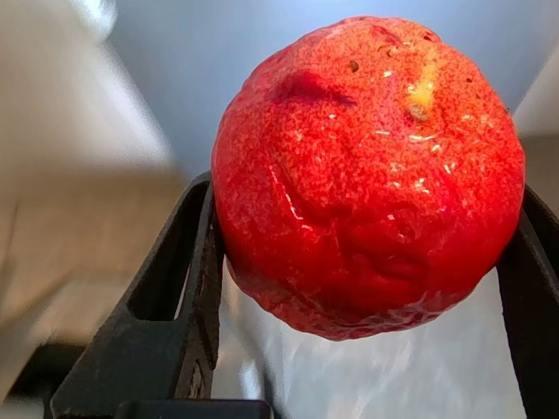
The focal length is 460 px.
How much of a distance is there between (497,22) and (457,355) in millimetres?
656

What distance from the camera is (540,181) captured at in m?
1.026

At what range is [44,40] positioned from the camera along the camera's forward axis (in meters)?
0.686

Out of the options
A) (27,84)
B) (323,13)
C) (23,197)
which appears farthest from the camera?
(23,197)

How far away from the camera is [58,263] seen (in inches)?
42.98

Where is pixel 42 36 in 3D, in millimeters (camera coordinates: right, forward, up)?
(-335, 680, 247)

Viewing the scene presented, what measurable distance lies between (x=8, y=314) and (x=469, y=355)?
0.989 meters

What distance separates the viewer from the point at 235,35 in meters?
0.585

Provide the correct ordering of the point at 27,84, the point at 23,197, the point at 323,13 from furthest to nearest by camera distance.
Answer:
the point at 23,197, the point at 27,84, the point at 323,13

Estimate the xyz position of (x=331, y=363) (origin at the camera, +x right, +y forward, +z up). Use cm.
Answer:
(10.7, 96.8, -31.8)

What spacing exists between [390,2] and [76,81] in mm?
514

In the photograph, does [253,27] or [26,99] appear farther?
[26,99]

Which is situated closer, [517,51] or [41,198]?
[517,51]

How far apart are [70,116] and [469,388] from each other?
3.022 feet

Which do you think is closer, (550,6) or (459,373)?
(550,6)

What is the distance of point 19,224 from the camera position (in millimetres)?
1137

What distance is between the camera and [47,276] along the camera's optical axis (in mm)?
1084

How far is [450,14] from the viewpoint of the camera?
57.1 cm

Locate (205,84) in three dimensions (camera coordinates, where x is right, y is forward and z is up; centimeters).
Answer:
(-10.5, 67.0, 17.9)

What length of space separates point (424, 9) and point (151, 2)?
32.7cm

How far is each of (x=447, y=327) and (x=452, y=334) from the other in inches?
0.66

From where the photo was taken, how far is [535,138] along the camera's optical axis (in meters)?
1.068

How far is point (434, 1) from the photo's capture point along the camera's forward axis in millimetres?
549
